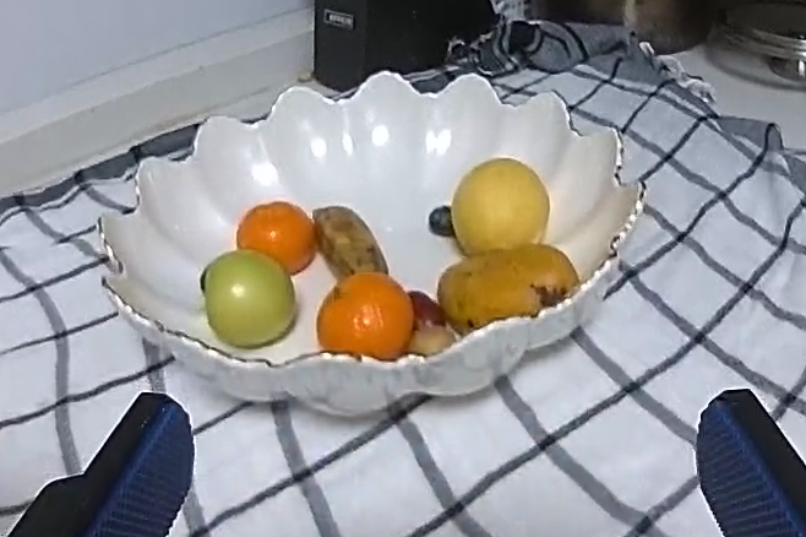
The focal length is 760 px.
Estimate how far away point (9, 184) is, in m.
0.562
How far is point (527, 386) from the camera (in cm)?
35.1
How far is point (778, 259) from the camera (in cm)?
41.7
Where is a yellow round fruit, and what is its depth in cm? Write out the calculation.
Position in the image: (501, 205)
Endpoints: (450, 213), (548, 195)
Size in the image = √((548 − 450)² + (213 − 195)²) = 100 px
True size ≈ 5.4 cm
Depth = focal length × true size ÷ size in the image = 760 × 5.4 ÷ 100 = 41.0 cm
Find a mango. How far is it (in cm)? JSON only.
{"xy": [510, 285], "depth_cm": 34.5}
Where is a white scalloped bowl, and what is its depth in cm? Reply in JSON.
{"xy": [385, 123], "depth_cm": 50.8}
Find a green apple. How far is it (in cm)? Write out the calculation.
Position in the image: (250, 297)
Endpoints: (205, 313), (292, 284)
Size in the image = √((292 − 205)² + (313 − 284)²) = 92 px
True size ≈ 4.6 cm
Depth = focal length × true size ÷ size in the image = 760 × 4.6 ÷ 92 = 38.0 cm
